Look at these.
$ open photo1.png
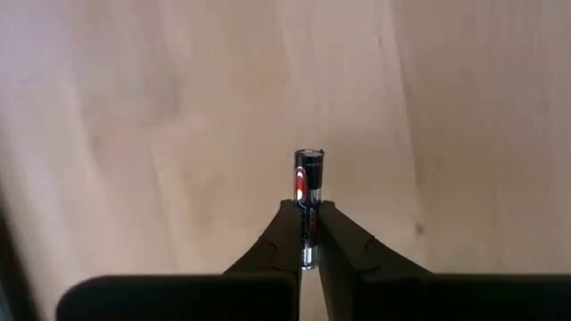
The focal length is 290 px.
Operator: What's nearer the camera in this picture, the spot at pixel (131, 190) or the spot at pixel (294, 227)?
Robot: spot at pixel (294, 227)
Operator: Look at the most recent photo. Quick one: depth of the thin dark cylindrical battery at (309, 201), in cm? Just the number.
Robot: 9.8
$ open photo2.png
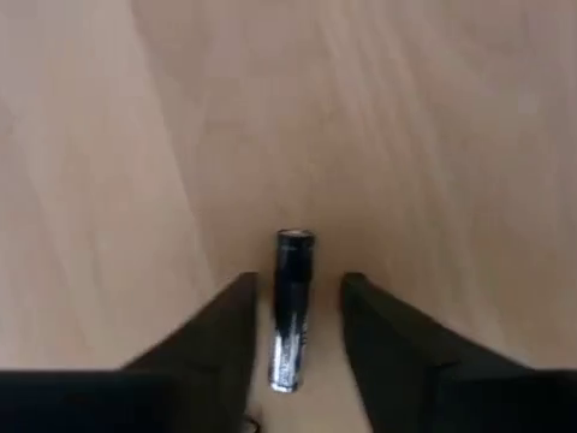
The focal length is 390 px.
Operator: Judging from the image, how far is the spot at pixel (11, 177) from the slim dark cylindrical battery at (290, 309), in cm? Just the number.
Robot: 7.6
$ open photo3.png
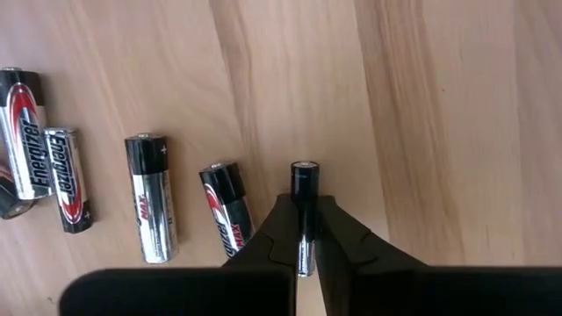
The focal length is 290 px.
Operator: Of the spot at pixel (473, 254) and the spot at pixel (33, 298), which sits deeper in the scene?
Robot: spot at pixel (33, 298)
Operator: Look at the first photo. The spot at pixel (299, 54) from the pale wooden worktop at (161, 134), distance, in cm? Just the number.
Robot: 8.3
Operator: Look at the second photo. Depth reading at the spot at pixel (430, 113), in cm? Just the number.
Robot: 8.1
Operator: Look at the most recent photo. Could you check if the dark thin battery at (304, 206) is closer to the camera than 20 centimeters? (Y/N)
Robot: Y.
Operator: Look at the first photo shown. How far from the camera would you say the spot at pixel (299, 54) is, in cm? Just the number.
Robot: 12.0
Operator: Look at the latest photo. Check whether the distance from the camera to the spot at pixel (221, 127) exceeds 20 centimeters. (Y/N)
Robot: N.
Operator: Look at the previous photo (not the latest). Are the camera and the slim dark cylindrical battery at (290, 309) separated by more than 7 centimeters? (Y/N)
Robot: Y.
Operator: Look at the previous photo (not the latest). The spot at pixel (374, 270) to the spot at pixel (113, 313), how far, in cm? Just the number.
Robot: 6.6
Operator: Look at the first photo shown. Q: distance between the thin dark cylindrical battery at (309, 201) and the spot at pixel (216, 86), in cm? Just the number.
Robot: 7.4
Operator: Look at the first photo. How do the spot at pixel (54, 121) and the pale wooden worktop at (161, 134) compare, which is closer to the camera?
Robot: pale wooden worktop at (161, 134)
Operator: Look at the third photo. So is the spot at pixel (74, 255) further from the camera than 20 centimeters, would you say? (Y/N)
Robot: N.
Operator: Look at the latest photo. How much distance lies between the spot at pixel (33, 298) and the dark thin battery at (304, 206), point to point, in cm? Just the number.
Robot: 14.3
